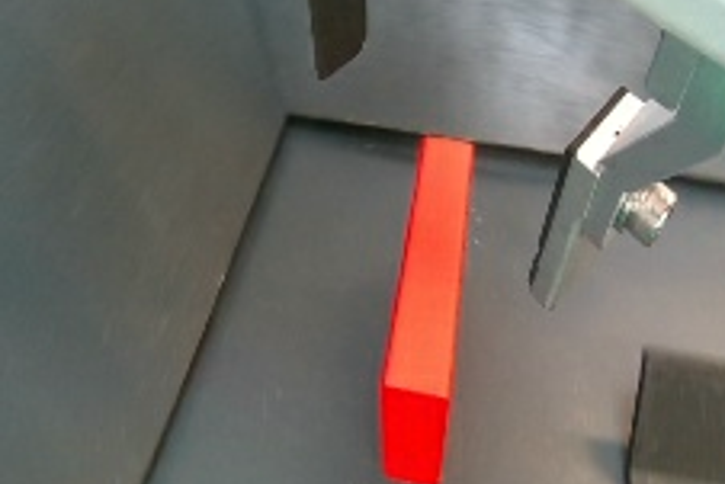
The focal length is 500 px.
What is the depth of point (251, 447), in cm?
22.6
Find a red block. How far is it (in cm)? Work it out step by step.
Pixel: (421, 363)
Edges: (395, 307), (455, 315)
Span in the image = √((455 - 395)² + (315 - 307)²) = 61 px
Real span ≈ 2.3 cm
Depth = focal length · real span / span in the image = 500 · 2.3 / 61 = 18.9 cm
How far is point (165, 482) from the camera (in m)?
0.218
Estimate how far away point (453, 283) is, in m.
0.194
